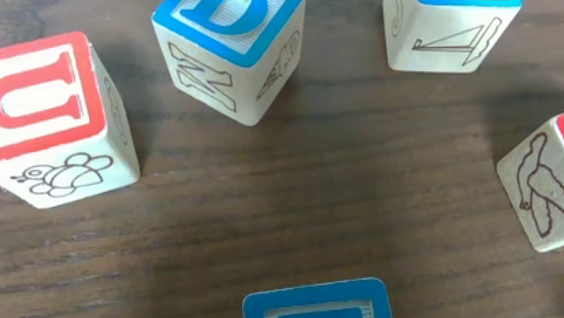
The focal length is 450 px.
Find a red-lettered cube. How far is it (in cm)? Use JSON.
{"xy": [49, 141], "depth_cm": 9.9}
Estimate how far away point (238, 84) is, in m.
0.116
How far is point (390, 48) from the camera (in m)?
0.144
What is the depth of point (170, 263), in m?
0.122
